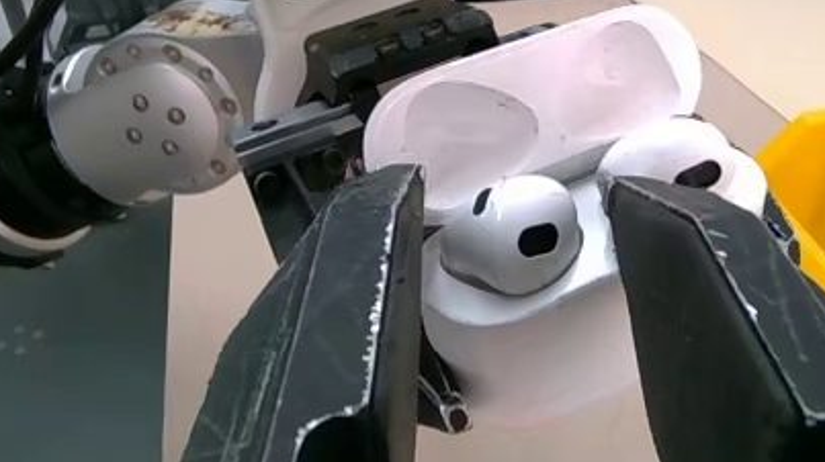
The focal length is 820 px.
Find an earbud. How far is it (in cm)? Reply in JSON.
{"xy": [510, 234], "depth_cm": 10.6}
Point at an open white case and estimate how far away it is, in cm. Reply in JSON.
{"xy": [535, 356], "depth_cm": 11.1}
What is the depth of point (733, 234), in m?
0.074
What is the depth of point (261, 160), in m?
0.155
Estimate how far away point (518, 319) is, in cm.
10.6
